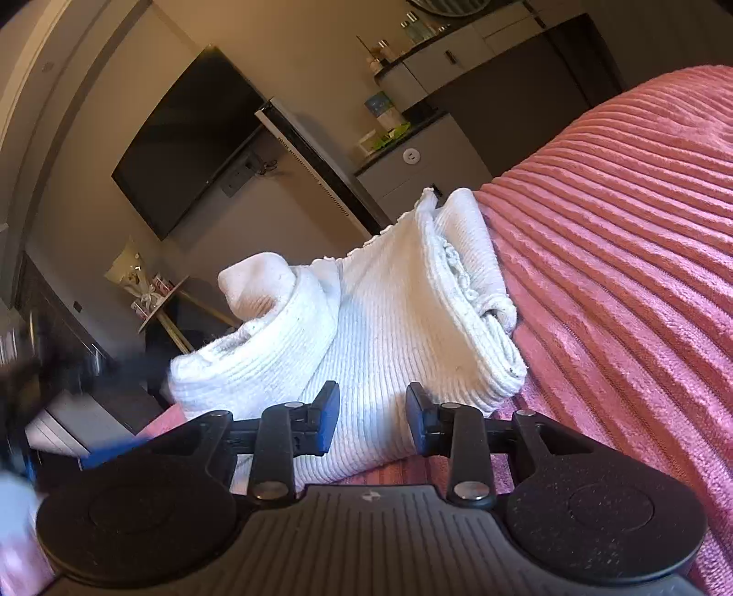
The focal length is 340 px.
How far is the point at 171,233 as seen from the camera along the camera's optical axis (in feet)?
5.799

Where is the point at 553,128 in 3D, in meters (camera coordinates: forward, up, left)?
(1.285, 0.862, -0.861)

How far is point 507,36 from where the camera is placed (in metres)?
0.815

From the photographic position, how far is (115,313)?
6.897ft

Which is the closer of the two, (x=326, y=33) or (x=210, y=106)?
(x=326, y=33)

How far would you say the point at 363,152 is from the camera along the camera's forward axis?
1.428 m

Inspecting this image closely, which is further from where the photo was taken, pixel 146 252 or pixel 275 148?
pixel 146 252

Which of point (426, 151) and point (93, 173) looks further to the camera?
point (93, 173)

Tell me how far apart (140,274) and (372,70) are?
1.600 m

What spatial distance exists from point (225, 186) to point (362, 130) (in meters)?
0.787

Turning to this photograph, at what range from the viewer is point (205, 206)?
1683 millimetres

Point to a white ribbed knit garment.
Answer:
(403,312)

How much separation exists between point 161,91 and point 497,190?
1902mm

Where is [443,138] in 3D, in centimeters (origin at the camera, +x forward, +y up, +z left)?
(103.1, 58.1, -24.2)

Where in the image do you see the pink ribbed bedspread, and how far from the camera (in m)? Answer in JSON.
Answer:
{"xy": [632, 239], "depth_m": 0.130}

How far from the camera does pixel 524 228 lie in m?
0.208

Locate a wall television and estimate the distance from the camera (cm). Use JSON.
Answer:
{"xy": [188, 142], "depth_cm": 141.0}

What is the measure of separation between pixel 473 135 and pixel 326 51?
2.530 ft

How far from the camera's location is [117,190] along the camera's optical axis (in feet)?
5.193

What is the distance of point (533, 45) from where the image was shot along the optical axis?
107.2cm
